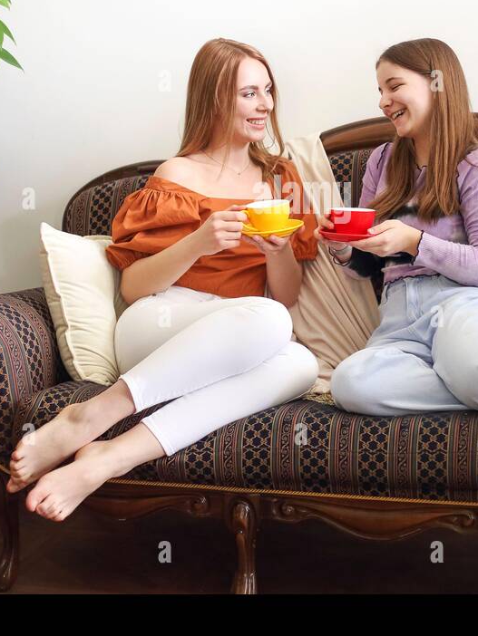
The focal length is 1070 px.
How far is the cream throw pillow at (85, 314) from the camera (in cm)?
253.1
